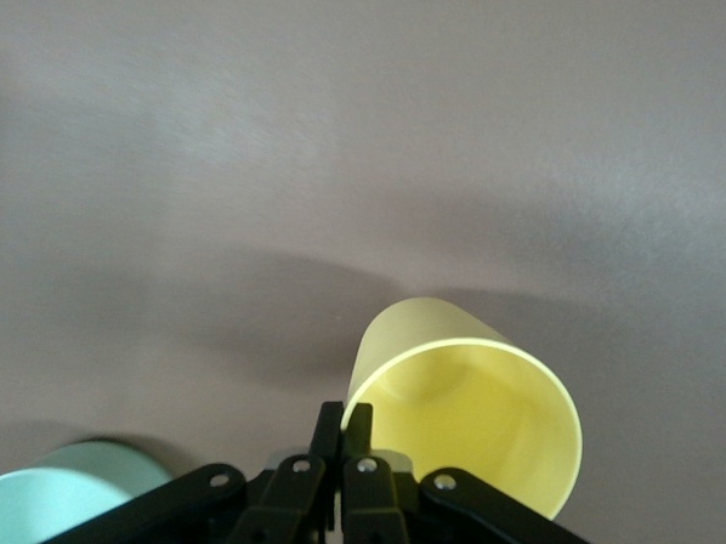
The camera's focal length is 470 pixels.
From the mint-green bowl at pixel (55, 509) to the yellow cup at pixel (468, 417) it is 10 inches.
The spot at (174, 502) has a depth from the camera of 4 inches.
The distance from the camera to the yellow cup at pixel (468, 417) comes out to 8 inches.
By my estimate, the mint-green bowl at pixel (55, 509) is 12 inches from the camera.
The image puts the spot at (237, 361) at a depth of 11 inches.
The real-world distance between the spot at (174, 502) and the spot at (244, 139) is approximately 7 inches.
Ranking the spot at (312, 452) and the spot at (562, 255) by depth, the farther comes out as the spot at (562, 255).
